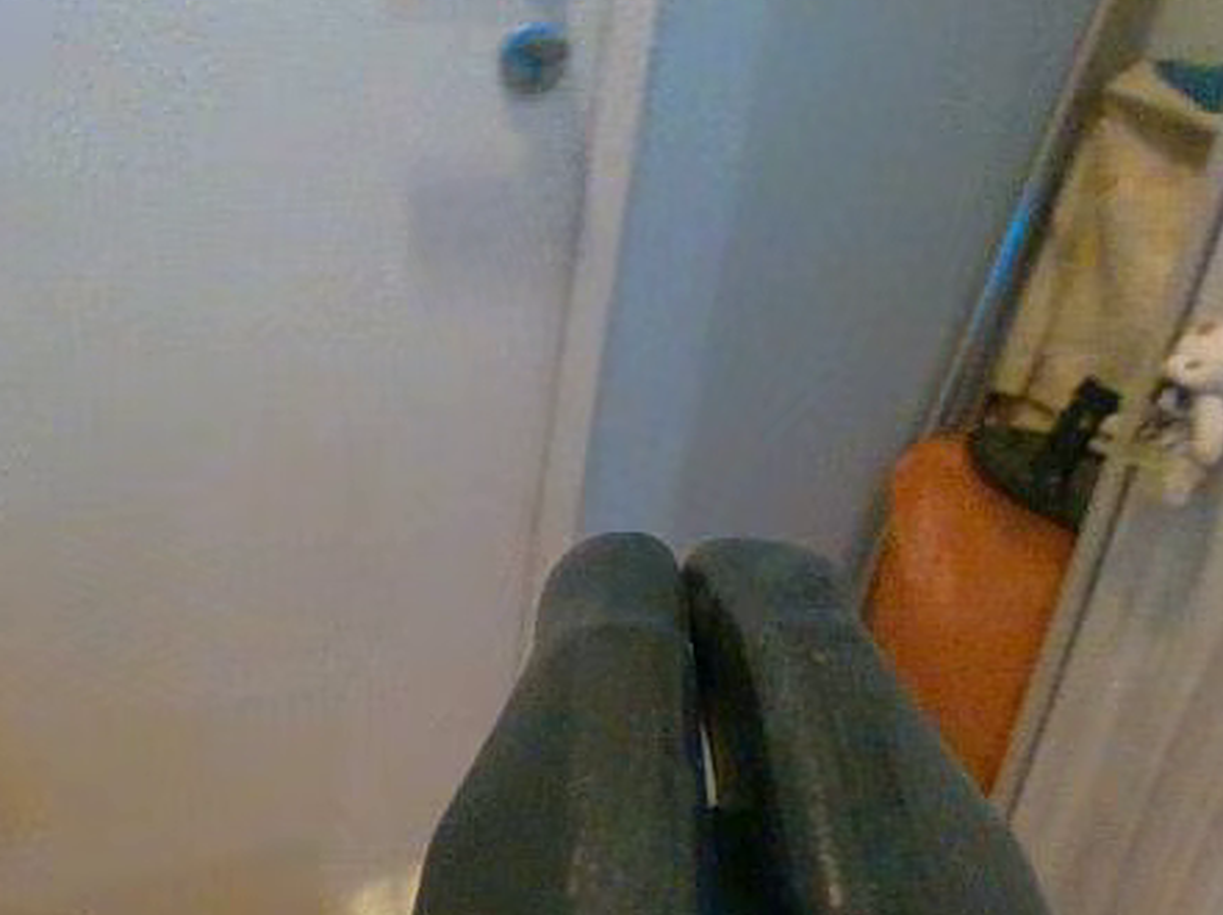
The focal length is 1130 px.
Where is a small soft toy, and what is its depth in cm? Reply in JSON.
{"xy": [1204, 370], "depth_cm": 66.9}
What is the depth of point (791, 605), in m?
0.082
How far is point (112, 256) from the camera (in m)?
0.678
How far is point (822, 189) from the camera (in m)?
0.925
